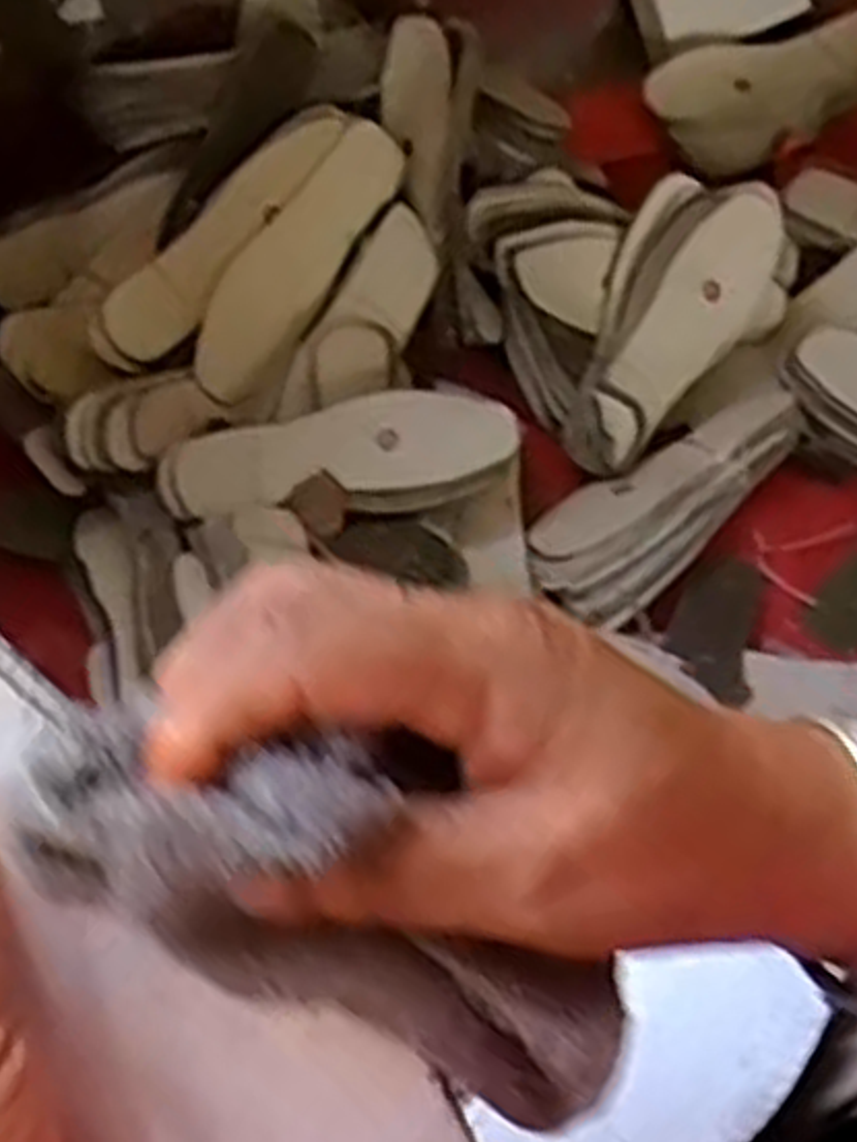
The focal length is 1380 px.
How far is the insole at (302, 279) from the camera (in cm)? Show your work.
Edges: (378, 125), (206, 394)
Physical span ~ 23.3 cm
Span in pixels = sqrt((378 - 206)**2 + (394 - 125)**2) = 319 px
Distance = focal length * physical span / span in pixels = 1380 * 23.3 / 319 = 100.8 cm
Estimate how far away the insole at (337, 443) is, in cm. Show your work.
Edges: (162, 461), (519, 450)
Physical span ~ 24.6 cm
Span in pixels = sqrt((519 - 162)**2 + (461 - 450)**2) = 357 px
Distance = focal length * physical span / span in pixels = 1380 * 24.6 / 357 = 95.1 cm
